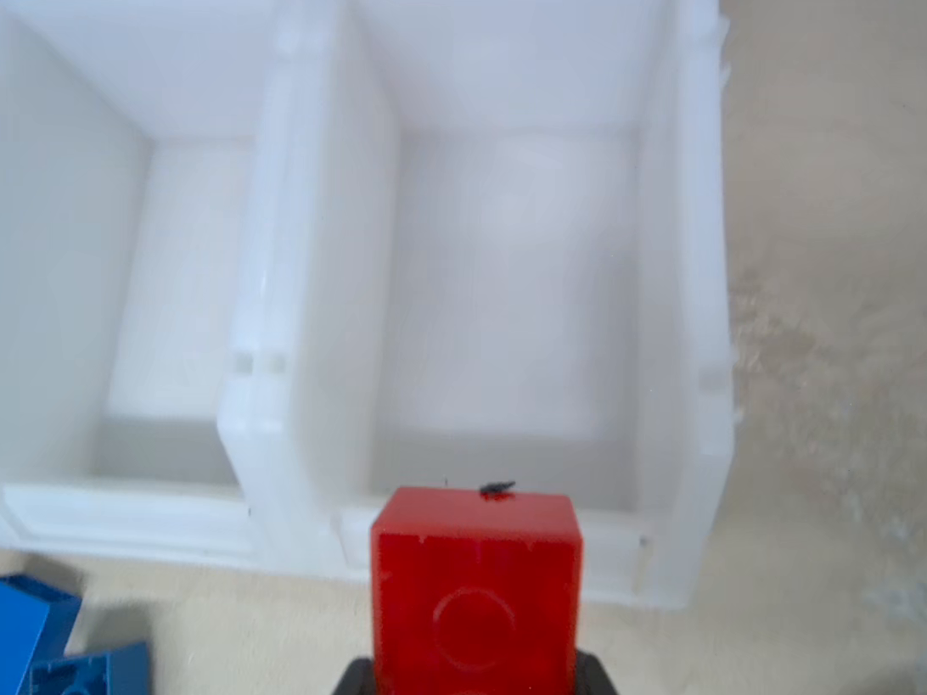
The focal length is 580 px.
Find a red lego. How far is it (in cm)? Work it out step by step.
Pixel: (478, 557)
Edges: (377, 688), (573, 689)
Size in the image = √((573 - 377)² + (689 - 688)²) = 196 px
Actual size ≈ 2.8 cm
Distance from the camera = focal length × actual size / size in the image = 580 × 2.8 / 196 = 8.3 cm
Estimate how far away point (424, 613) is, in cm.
8.2
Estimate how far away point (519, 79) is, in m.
0.211
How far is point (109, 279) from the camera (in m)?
0.243
